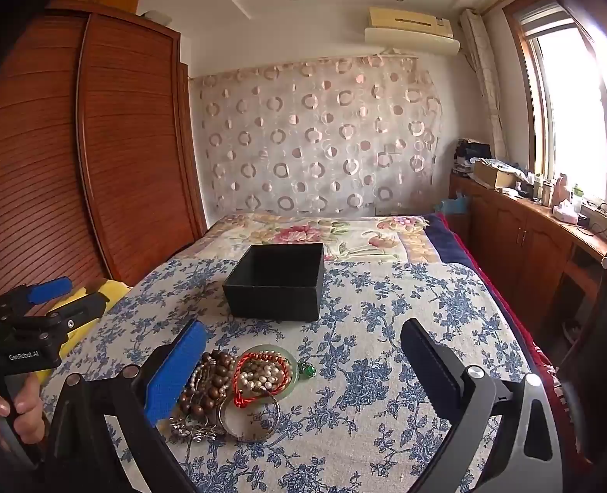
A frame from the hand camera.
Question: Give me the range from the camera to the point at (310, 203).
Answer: 2.25 meters.

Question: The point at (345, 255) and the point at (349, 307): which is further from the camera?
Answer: The point at (345, 255).

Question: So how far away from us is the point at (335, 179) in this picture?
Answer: 2.13 meters.

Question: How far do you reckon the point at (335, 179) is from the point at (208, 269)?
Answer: 1.85 meters.

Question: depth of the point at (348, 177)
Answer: 2.10 meters.

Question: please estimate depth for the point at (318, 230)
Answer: 1.38 meters.

